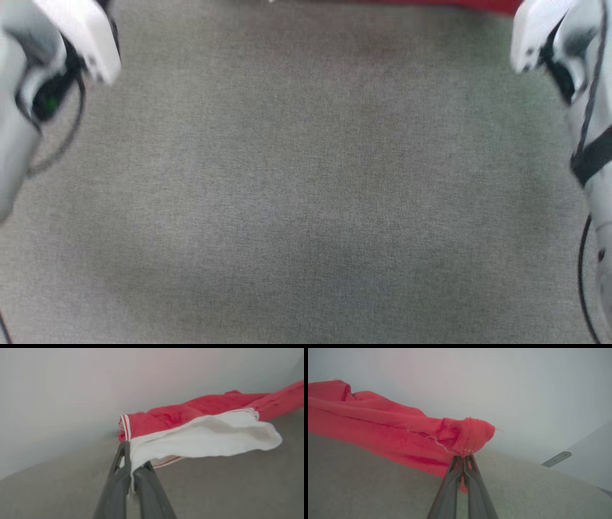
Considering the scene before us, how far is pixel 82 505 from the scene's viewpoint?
289 mm

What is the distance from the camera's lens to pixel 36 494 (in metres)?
0.311

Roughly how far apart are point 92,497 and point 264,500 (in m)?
0.280

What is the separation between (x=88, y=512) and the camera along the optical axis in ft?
0.918

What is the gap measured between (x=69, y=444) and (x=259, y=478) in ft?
1.446

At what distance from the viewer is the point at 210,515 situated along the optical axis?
10.26 inches

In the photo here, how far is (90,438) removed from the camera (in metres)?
0.450

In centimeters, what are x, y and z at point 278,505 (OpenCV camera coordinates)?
(18.7, 10.6, 26.2)

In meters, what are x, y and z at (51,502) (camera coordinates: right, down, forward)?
(-0.191, 0.132, 0.299)

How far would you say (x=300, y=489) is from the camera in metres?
0.275

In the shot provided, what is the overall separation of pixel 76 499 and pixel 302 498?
368 mm

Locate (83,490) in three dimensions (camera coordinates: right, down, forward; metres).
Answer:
(-0.130, 0.111, 0.307)

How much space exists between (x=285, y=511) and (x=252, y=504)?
44 mm

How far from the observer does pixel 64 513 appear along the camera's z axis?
28.4cm

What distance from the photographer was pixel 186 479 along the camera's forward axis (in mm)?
296

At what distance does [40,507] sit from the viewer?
294 mm

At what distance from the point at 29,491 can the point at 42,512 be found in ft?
0.214

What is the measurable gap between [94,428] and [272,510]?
39.3 centimetres
